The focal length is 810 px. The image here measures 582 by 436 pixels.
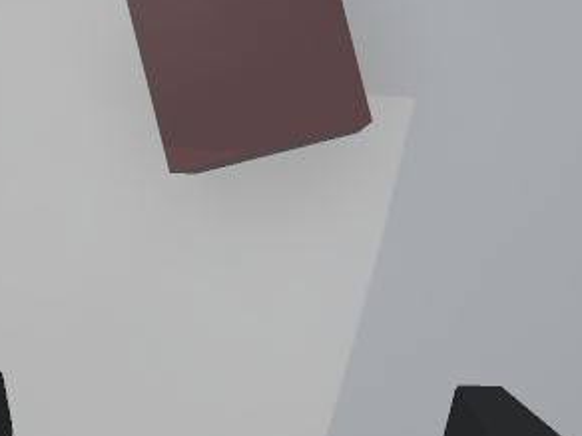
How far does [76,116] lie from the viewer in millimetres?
286

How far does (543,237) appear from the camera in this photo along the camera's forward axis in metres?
0.287

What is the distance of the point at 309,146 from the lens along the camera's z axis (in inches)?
11.27

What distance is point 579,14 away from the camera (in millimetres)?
283

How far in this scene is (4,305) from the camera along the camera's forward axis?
0.290m

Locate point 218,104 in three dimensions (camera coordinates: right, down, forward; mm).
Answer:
(-21, -32, 227)

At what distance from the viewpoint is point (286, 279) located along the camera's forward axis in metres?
0.289

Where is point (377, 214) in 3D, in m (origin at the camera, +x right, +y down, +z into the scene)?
(0.030, -0.002, 0.287)

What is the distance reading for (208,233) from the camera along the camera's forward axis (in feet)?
0.945

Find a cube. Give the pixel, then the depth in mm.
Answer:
(246, 48), 227 mm

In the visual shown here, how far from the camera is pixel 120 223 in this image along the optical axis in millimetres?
288
